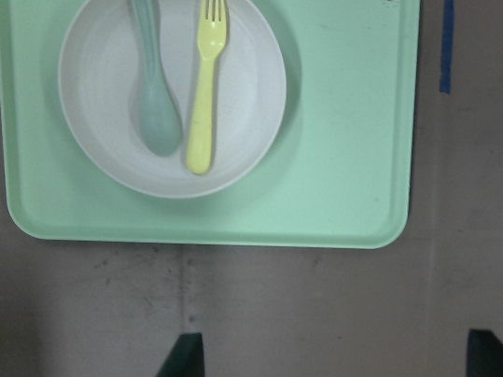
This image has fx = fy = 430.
**Question:** gripper cam: up or down to line up with the fork located at (212, 32)?
(a) down
(b) up
**Answer:** b

**Question:** Determine if the end effector, advanced 12 cm along its pointing direction, would still be short of the fork located at (212, 32).
(a) No
(b) Yes
**Answer:** b

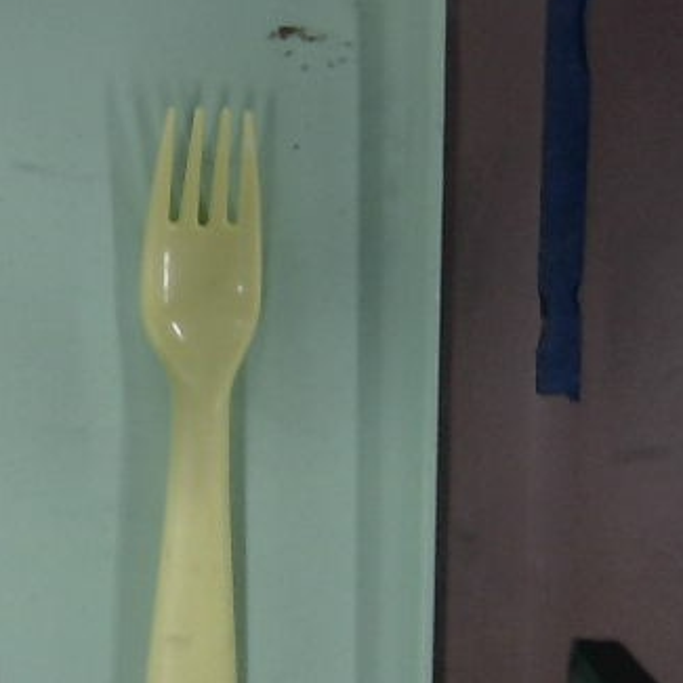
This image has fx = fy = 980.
**Question:** gripper cam: up or down to line up with the fork located at (202, 246)?
(a) up
(b) down
**Answer:** a

